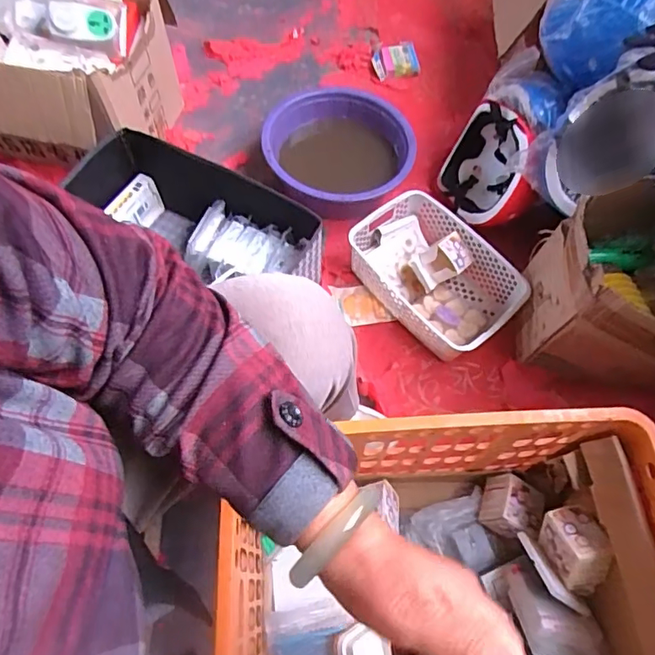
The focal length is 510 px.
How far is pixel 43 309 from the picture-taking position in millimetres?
238

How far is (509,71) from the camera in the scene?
0.907 m

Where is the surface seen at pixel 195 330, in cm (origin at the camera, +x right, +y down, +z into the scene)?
(-8.3, 0.2, 32.1)

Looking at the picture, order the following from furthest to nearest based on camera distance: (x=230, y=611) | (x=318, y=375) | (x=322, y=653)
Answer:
(x=322, y=653)
(x=230, y=611)
(x=318, y=375)

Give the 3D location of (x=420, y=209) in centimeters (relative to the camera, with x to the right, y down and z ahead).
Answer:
(17.9, -22.7, 98.0)

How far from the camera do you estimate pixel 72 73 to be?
832 millimetres

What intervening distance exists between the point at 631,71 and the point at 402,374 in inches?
22.01

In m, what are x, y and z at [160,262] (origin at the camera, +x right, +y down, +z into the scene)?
(-0.105, -0.041, 0.320)

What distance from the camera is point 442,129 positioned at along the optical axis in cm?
114.0

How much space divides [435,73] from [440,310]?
677 millimetres

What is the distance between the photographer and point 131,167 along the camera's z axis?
3.080ft

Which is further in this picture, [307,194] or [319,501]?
[307,194]

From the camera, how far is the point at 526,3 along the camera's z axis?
1.184m

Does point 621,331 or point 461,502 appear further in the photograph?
point 461,502

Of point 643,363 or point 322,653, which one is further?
point 643,363

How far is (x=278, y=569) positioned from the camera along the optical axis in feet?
2.284

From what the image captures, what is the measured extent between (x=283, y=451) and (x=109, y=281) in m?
0.140

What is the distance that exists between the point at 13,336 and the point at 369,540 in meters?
0.209

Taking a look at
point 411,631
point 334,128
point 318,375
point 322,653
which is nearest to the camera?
point 411,631

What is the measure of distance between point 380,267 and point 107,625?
0.774 metres

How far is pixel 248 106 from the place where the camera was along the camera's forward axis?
122.2cm

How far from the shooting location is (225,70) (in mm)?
1273

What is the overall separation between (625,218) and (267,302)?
0.669 m
